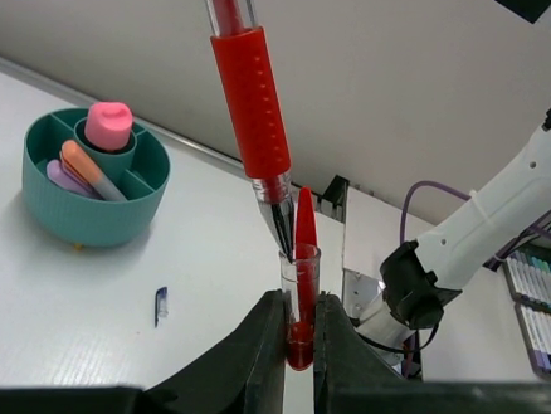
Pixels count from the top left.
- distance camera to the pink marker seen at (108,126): 51 centimeters
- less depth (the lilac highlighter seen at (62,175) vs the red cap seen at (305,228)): The red cap
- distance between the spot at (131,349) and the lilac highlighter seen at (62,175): 19 centimeters
